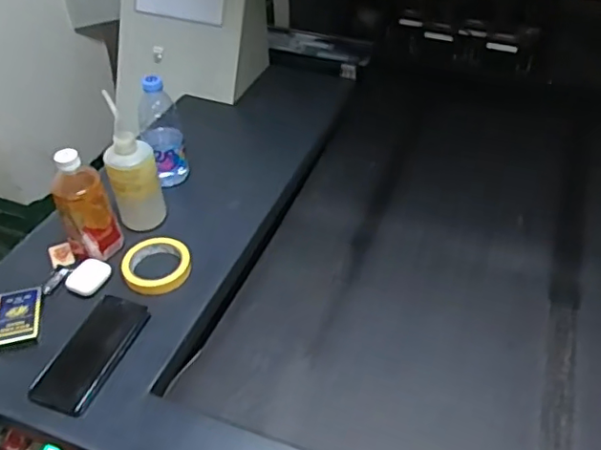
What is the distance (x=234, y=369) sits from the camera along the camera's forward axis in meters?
0.78

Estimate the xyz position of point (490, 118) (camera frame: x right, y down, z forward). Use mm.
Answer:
(421, -235, 1221)

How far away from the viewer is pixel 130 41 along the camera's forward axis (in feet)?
3.97

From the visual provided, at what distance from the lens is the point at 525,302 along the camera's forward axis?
2.865ft

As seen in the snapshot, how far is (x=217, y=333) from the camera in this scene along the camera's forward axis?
0.84 meters

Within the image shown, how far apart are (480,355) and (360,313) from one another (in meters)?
0.18

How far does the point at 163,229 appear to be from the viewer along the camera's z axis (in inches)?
37.21

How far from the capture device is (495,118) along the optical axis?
48.21 inches

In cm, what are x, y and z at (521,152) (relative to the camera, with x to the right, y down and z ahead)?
(45.3, -14.9, 113.0)

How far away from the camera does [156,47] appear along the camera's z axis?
3.991ft

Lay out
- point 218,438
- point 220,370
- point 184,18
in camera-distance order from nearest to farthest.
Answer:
point 218,438
point 220,370
point 184,18

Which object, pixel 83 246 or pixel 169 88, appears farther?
pixel 169 88

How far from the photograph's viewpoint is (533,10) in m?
1.20

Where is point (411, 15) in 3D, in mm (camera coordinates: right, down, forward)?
(269, -508, 1343)

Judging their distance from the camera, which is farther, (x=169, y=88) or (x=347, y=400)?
(x=169, y=88)

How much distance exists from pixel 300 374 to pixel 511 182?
0.57 m

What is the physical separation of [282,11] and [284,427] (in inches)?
47.40

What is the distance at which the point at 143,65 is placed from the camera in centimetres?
121.0

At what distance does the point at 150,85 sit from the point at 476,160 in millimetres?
630

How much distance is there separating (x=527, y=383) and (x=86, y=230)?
0.66 m

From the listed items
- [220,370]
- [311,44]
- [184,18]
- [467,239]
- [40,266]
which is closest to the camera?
[220,370]

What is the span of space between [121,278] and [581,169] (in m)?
0.86

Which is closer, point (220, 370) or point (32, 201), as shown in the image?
point (220, 370)
